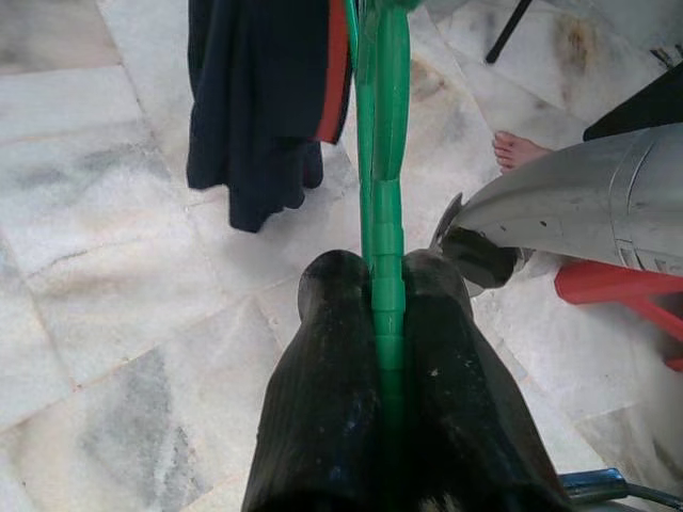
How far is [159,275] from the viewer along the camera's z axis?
714mm

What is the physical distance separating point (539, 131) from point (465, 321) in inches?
39.50

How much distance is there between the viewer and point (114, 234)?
2.331ft

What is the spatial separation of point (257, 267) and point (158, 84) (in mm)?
382

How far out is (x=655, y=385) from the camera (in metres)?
0.90

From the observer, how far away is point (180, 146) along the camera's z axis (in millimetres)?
759

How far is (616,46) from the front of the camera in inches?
40.11

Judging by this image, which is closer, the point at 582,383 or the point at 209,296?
the point at 209,296

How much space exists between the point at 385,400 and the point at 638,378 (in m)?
1.06

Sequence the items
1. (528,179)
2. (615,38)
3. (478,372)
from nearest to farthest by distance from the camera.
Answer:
1. (478,372)
2. (528,179)
3. (615,38)

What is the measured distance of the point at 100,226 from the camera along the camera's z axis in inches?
27.86

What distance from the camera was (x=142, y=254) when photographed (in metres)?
0.71

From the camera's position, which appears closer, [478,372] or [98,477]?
[478,372]

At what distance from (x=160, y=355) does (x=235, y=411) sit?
0.496 feet

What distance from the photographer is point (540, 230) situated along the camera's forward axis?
0.33 m

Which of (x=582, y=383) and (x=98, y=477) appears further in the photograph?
(x=582, y=383)

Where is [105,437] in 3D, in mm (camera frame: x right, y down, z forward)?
(-364, 273, 653)

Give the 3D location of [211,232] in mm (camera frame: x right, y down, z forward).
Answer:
(-226, -49, 745)

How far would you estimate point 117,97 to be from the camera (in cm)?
75.5

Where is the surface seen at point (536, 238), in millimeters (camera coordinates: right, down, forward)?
(156, -17, 340)

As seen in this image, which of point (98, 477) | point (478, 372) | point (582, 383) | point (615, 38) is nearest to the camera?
point (478, 372)

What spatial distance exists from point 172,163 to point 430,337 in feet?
2.54

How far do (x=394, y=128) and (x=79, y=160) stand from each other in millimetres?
804
